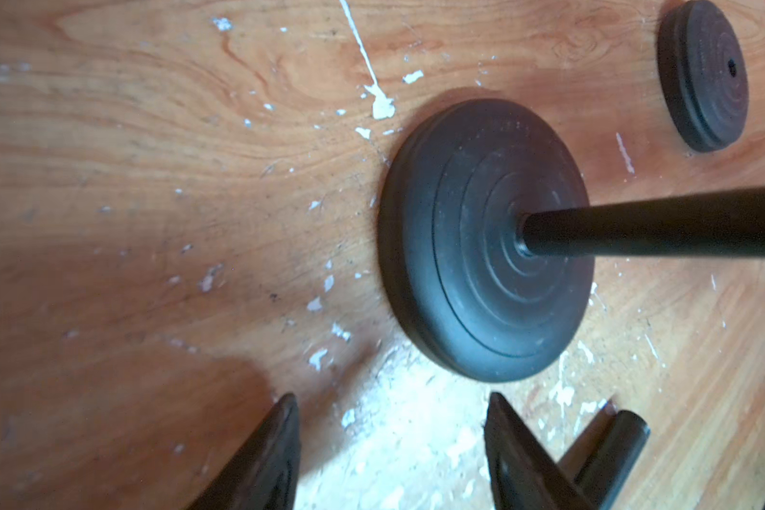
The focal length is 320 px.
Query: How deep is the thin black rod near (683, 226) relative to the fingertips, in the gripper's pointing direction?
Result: 0.8cm
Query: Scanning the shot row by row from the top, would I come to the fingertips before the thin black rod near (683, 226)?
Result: No
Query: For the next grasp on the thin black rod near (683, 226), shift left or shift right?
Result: Right
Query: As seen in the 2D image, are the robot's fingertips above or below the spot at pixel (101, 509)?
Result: Above
